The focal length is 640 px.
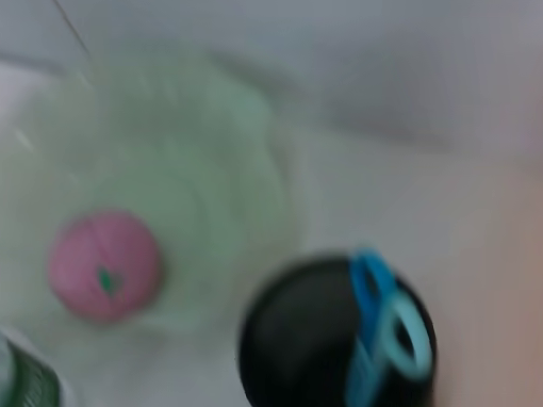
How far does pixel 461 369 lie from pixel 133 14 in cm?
30.6

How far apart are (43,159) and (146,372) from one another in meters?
0.174

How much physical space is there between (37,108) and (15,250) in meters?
0.102

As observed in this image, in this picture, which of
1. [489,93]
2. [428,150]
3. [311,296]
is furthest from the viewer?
[428,150]

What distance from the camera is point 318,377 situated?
0.371 m

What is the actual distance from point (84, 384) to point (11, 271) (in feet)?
0.300

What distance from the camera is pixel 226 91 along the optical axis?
0.435m

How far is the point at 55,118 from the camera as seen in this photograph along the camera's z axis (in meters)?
0.460

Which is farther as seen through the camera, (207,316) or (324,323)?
(207,316)

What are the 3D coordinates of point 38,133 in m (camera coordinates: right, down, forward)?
(-0.166, -0.050, 0.458)

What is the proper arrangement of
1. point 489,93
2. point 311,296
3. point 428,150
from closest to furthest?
1. point 311,296
2. point 489,93
3. point 428,150

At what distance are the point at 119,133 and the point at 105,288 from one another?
142 mm

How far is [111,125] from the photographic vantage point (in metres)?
0.474

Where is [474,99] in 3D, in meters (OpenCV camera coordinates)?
(0.118, -0.061, 0.383)

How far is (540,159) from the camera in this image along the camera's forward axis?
1.339ft

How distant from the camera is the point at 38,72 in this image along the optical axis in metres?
0.566

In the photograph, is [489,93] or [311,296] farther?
[489,93]

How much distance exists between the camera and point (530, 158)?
0.411 meters

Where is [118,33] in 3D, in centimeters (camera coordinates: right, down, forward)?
(-11.0, -12.3, 46.6)

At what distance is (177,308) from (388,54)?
199 millimetres

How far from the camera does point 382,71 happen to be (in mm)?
391

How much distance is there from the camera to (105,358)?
40.7 centimetres

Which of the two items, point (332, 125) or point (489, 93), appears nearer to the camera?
point (489, 93)
